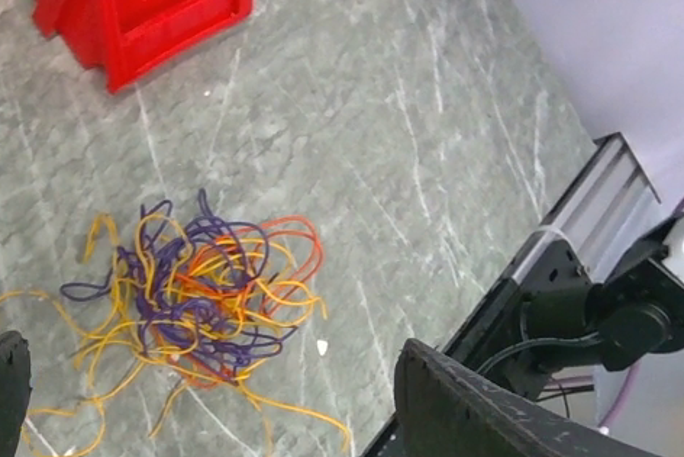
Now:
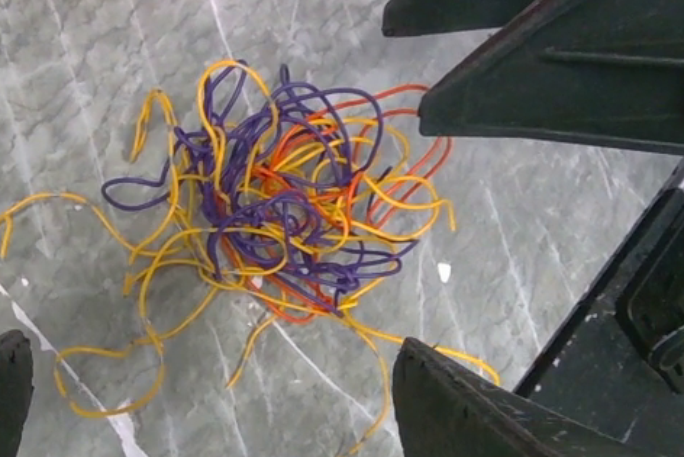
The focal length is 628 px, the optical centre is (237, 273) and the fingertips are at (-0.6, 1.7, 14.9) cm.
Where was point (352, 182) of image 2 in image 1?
[248, 285]
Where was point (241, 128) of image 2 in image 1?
[166, 249]
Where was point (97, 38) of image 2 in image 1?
[60, 167]
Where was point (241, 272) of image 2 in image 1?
[163, 350]
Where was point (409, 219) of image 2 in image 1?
[291, 310]
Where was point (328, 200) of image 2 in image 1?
[230, 297]
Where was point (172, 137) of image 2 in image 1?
[115, 253]
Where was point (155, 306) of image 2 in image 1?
[97, 375]
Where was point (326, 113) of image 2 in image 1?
[229, 236]
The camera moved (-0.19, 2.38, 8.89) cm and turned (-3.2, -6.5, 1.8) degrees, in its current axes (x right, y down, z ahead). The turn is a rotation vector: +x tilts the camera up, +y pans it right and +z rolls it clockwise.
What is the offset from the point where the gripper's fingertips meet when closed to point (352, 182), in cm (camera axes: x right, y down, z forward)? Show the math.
Match in image 1: (248, 285)
Lens distortion: small
Corrected for the turn = (248, 285) rotated by (3.2, 6.5, -1.8) degrees = (320, 248)
Shift in y = 248 − 182 = 66 px
Pixels from centre = 248 − 273 = -25 px
Depth = (focal length × move down − pixels from centre × move ahead) / shift = (628 × 2.38 − (-25) × 8.89) / 66 = (1494.64 − (-222.25)) / 66 = 1716.89 / 66 = 26.0 cm
Right of the camera = (x − centre x) × depth / focal length = (352 − 237) × 26.0 / 628 = 4.8 cm
Down from the camera = (y − centre y) × depth / focal length = (182 − 273) × 26.0 / 628 = -3.8 cm
Offset = (right, down, depth) − fingertips = (4.8, -3.8, 26.0) − (-0.6, 1.7, 14.9) = (5.4, -5.5, 11.1) cm
Would closing now pinch that exact spot? no
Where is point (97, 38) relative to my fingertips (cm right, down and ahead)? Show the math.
Match in image 1: (60, 167)
Lens distortion: small
Corrected for the turn = (60, 167) rotated by (3.2, 6.5, -1.8) degrees = (130, 138)
Shift in y = 138 − 38 = 100 px
Pixels from centre = 138 − 273 = -135 px
Depth = (focal length × move down − pixels from centre × move ahead) / shift = (628 × 2.38 − (-135) × 8.89) / 100 = (1494.64 − (-1200.15)) / 100 = 2694.79 / 100 = 26.9 cm
Right of the camera = (x − centre x) × depth / focal length = (97 − 237) × 26.9 / 628 = -6.0 cm
Down from the camera = (y − centre y) × depth / focal length = (38 − 273) × 26.9 / 628 = -10.1 cm
Offset = (right, down, depth) − fingertips = (-6.0, -10.1, 26.9) − (-0.6, 1.7, 14.9) = (-5.4, -11.8, 12.0) cm
Would closing now pinch that exact spot? no
